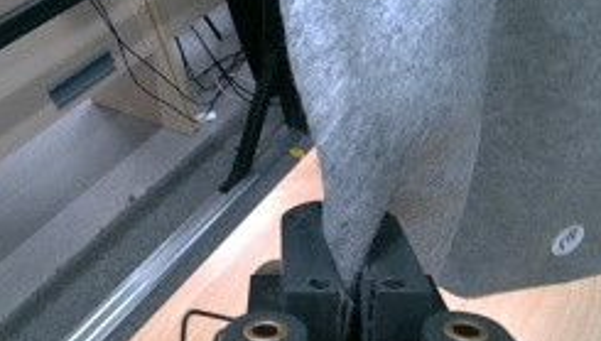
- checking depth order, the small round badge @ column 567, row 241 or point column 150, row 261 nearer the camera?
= small round badge @ column 567, row 241
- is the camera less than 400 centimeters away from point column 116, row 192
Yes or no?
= Yes
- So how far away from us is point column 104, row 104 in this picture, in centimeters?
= 201.2
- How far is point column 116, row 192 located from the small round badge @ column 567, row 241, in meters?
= 1.585
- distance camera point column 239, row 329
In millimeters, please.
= 71
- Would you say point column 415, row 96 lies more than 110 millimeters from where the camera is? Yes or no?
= No
